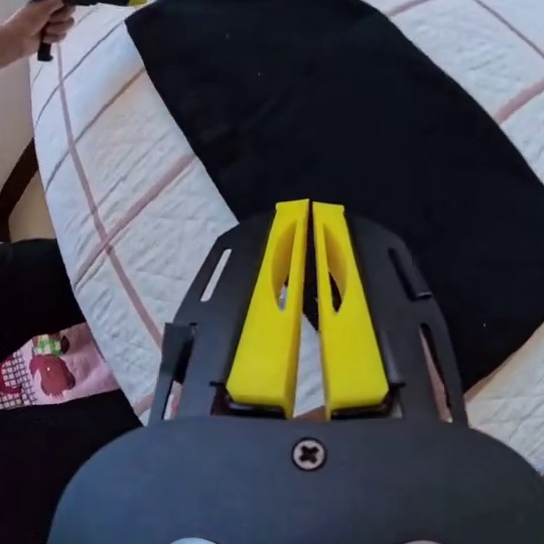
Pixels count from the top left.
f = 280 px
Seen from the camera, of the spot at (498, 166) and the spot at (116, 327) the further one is the spot at (116, 327).
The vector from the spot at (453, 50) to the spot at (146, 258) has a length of 46.5 centimetres.
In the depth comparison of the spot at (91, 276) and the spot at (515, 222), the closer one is the spot at (515, 222).
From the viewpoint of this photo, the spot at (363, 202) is 25.8 centimetres away.
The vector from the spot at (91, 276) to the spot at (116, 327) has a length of 8.2 centimetres.
